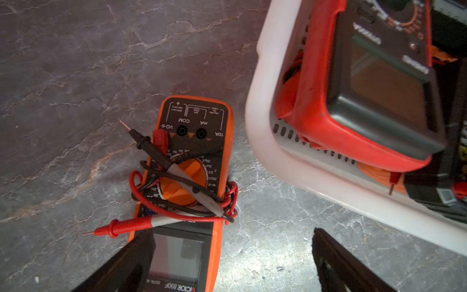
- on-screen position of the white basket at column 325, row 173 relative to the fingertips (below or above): Above
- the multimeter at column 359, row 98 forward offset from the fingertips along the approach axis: 1.9 cm
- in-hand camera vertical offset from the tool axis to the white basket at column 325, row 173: Up: 3.2 cm
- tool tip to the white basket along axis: 1.4 cm
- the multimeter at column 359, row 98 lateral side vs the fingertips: Right
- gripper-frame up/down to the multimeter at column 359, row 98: Up: 7.1 cm
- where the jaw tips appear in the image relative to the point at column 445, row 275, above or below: Above
